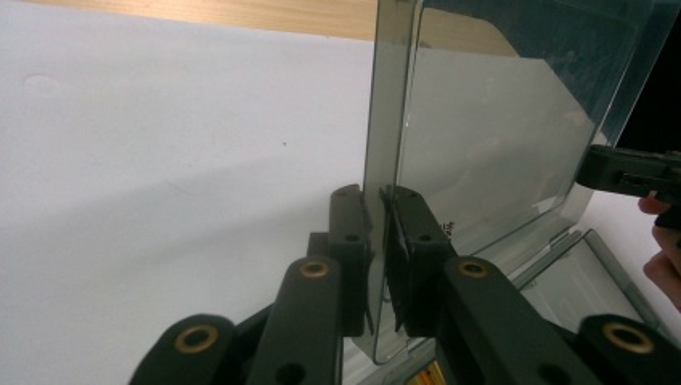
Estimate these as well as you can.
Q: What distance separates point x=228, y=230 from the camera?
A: 15.0 cm
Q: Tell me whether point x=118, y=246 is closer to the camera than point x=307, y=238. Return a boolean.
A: true
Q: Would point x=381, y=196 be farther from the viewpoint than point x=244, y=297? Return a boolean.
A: false
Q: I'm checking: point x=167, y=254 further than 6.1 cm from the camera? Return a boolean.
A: true
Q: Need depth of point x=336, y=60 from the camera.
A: 25.4 cm
